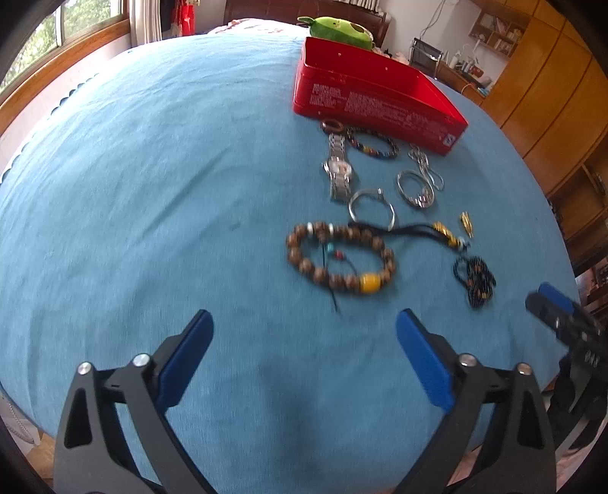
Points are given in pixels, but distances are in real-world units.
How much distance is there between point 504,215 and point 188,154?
0.43 m

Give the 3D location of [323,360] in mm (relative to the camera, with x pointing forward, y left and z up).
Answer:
(141, -12, -72)

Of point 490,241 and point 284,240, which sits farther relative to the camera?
point 490,241

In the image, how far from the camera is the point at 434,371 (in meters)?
0.07

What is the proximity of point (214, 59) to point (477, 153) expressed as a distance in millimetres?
516

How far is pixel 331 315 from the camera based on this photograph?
0.513 feet

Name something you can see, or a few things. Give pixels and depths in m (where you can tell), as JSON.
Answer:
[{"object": "small brown ring", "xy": [331, 125]}, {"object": "thin silver bangle", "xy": [372, 209]}, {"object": "wristwatch", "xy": [339, 171], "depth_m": 0.207}, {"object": "red tin", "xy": [374, 91], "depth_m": 0.199}, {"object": "wooden bead bracelet", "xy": [339, 258]}, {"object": "green plush toy", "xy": [338, 30]}]

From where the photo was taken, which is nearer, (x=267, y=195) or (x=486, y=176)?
(x=267, y=195)

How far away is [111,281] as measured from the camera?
0.13 meters

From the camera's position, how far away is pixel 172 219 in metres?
0.16

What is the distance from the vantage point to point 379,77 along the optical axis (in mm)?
344

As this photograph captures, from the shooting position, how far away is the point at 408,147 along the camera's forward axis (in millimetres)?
263

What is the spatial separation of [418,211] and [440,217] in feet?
0.10

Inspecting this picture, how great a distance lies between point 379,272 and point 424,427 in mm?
136

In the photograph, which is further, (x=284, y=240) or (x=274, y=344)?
(x=284, y=240)

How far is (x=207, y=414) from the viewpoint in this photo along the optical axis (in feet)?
0.36

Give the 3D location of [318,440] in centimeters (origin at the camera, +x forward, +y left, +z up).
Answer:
(11.4, -0.8, -12.4)

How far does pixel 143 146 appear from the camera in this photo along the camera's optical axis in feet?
0.61
